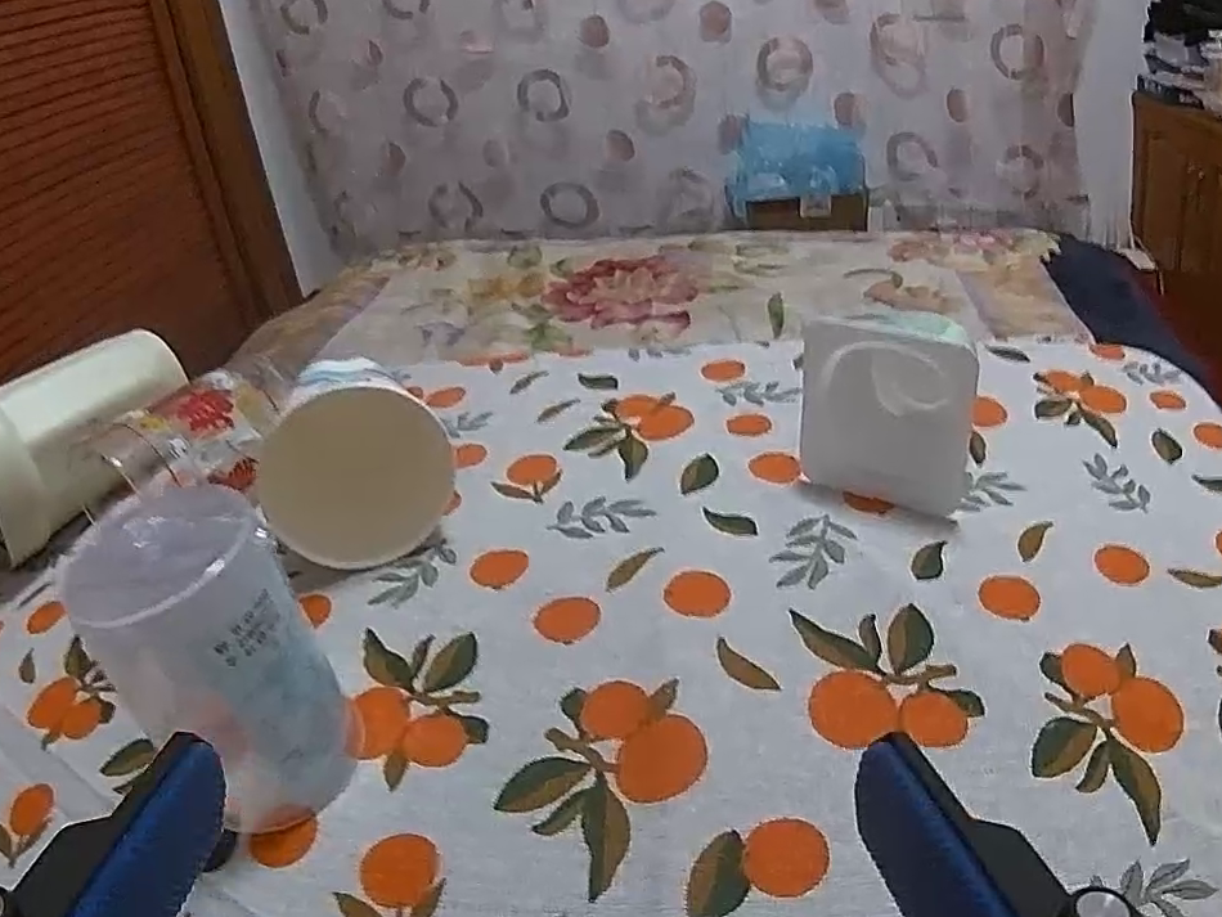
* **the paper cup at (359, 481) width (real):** 70 millimeters.
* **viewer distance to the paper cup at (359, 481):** 276 millimeters.
